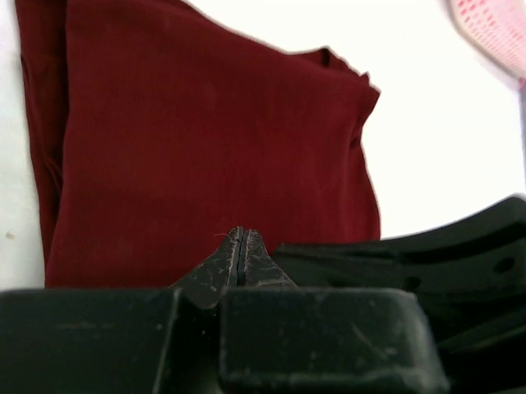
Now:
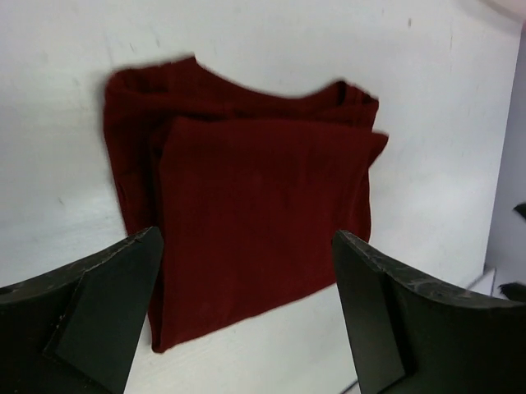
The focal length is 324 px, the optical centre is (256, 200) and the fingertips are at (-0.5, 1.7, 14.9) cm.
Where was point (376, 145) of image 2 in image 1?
[365, 101]
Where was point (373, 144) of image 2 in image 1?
[360, 97]
